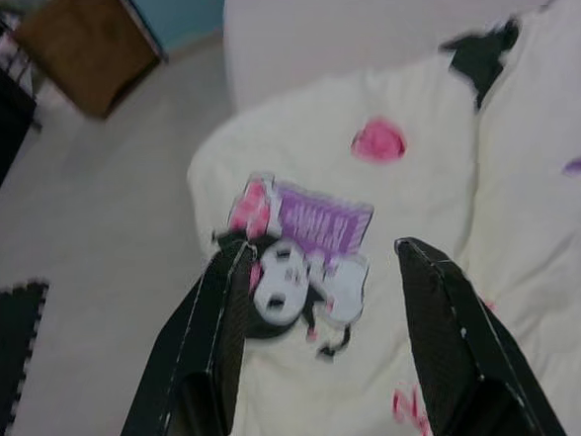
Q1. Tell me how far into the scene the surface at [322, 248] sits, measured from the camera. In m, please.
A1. It's roughly 0.515 m from the lens.

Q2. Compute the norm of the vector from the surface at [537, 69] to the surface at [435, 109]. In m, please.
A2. It's about 0.136 m.

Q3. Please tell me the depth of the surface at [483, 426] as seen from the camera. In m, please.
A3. About 0.071 m.

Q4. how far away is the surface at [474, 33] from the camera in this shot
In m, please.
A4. 0.578 m, roughly.

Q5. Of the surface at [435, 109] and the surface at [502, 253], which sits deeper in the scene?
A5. The surface at [435, 109], it's more distant.

